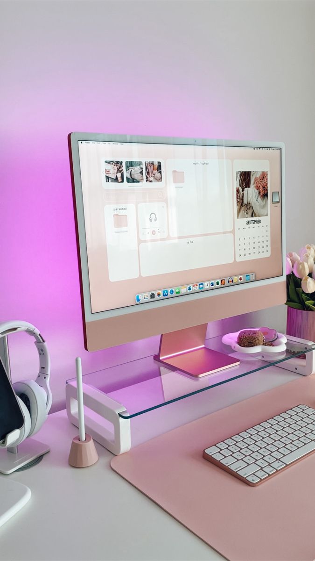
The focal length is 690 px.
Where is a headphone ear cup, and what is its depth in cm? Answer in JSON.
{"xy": [32, 403], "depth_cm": 123.2}
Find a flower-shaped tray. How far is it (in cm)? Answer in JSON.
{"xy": [256, 348], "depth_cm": 148.6}
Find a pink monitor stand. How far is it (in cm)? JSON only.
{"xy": [191, 352], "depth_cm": 151.8}
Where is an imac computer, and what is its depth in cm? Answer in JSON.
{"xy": [175, 238], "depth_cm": 136.3}
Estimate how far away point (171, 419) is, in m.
1.368
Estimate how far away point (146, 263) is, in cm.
132.6
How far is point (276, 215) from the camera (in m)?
1.537
